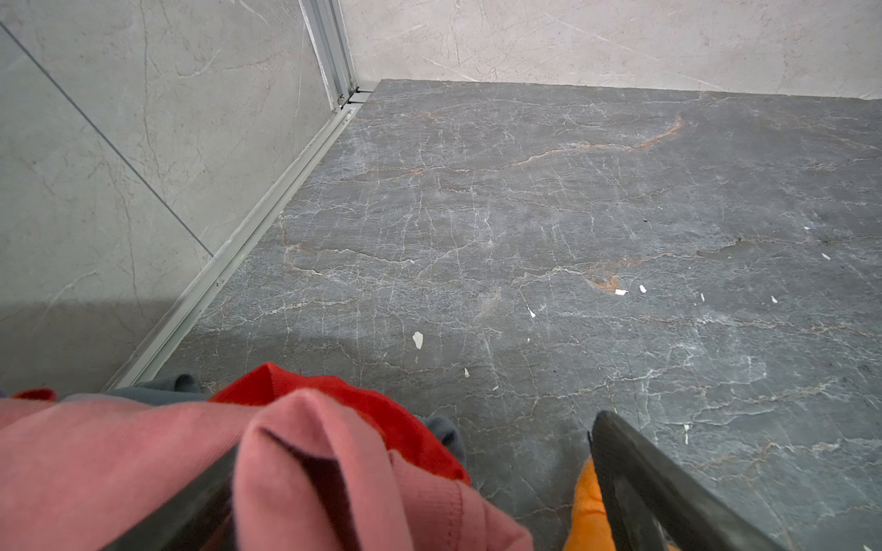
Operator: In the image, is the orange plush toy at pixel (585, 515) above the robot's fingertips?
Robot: No
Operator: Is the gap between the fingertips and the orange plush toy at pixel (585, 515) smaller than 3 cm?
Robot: No
